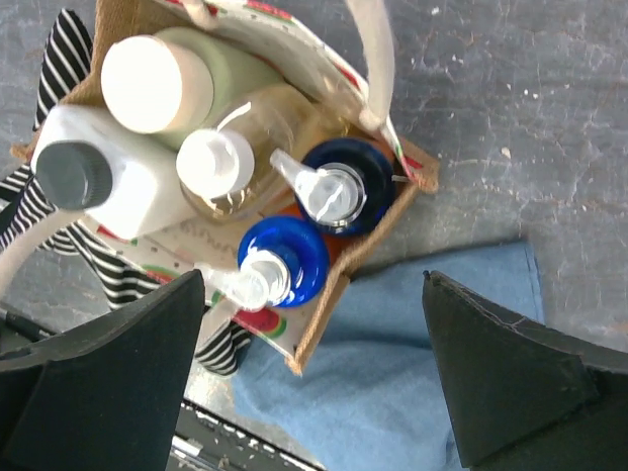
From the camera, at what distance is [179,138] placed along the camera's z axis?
8.65 inches

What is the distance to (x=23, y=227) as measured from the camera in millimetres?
409

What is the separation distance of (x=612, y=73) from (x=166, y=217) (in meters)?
0.328

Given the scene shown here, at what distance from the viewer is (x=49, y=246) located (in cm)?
41.5

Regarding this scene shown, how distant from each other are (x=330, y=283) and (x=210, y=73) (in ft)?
0.436

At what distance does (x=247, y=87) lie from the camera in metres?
0.243

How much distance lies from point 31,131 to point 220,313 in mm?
339

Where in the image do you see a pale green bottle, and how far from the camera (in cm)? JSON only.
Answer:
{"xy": [185, 82], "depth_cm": 19.9}

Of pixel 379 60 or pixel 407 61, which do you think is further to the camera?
pixel 407 61

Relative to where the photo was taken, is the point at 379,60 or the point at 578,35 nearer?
the point at 379,60

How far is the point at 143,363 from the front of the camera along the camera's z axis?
0.097 meters

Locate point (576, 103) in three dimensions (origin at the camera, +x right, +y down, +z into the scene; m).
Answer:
(0.199, -0.100, 0.295)

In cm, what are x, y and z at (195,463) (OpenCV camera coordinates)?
(-13.7, 26.4, 45.1)

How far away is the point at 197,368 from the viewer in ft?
1.397

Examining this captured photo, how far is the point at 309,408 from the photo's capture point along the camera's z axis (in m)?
0.300

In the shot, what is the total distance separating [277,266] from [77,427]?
13.5 centimetres

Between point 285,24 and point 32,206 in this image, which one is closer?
point 285,24

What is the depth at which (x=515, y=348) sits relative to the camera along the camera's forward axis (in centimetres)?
8.2

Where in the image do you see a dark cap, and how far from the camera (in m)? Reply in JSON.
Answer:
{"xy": [104, 178], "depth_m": 0.199}
